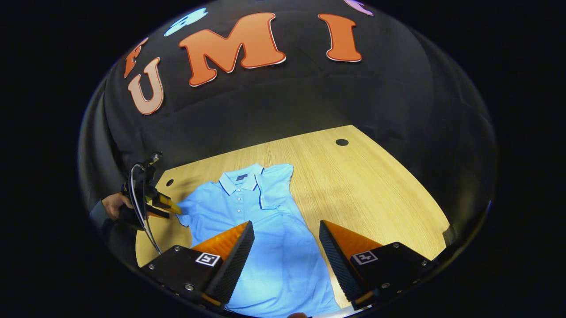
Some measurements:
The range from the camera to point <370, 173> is 37.1 centimetres.
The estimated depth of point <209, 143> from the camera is 57.9 centimetres.
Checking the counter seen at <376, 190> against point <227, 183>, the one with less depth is the counter seen at <376, 190>.
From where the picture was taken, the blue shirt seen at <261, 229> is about 29.4 centimetres away.
